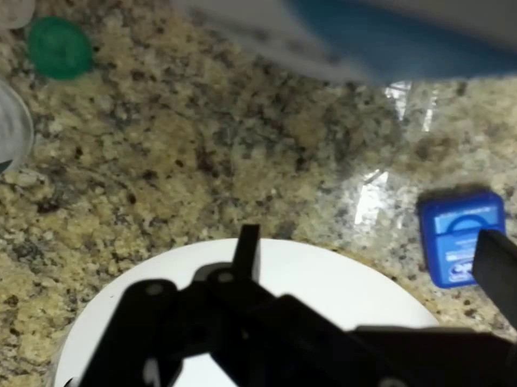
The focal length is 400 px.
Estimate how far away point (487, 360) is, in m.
0.087
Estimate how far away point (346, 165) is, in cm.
21.6
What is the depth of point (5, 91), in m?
0.212
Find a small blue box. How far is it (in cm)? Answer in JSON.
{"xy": [455, 216], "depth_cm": 20.2}
